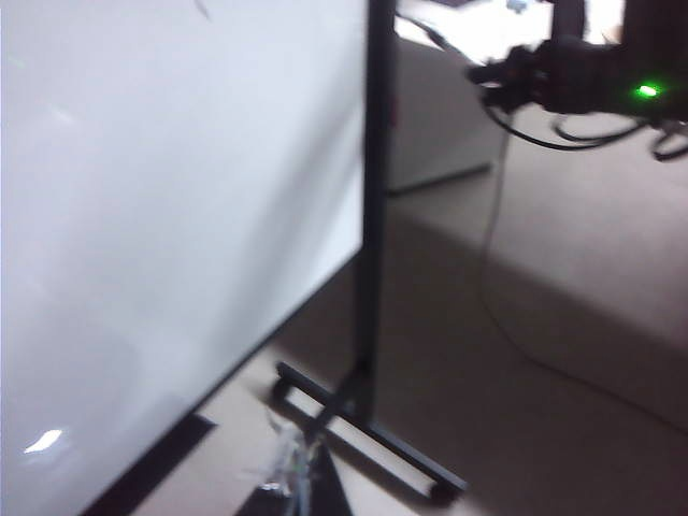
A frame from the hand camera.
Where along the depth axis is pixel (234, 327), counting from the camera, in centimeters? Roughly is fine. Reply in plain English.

Pixel (234, 327) lies at roughly 53cm from the camera.

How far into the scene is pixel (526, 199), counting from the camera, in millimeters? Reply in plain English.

The depth of pixel (526, 199) is 1860mm.

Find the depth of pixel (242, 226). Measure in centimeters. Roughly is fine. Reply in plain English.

Looking through the camera, pixel (242, 226) is about 47cm away.

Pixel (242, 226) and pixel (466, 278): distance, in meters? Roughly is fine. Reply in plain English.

The 3D distance between pixel (242, 226) and pixel (466, 278) comes to 1.22m.

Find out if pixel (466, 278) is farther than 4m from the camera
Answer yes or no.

no

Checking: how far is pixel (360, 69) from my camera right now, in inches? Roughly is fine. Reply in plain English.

From the lens, pixel (360, 69) is about 20in away.

